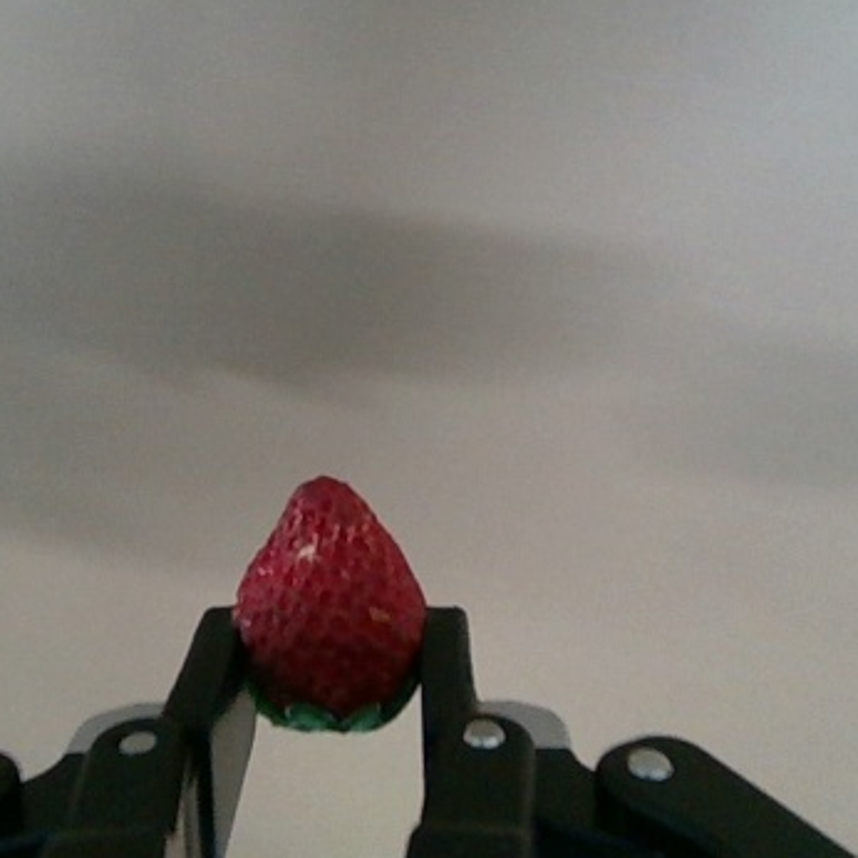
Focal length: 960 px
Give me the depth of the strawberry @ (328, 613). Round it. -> 6 in
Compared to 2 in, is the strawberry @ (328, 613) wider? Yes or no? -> no
